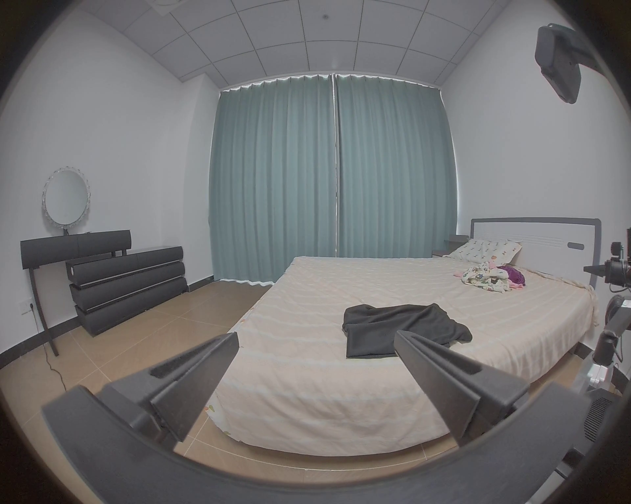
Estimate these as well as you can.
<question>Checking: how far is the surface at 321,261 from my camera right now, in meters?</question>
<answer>1.45 meters</answer>
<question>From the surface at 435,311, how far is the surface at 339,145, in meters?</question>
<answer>2.04 meters</answer>
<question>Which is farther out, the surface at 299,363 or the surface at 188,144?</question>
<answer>The surface at 188,144</answer>
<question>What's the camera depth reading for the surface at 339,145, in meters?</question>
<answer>1.85 meters</answer>
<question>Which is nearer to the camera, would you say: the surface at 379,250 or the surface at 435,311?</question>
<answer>The surface at 435,311</answer>
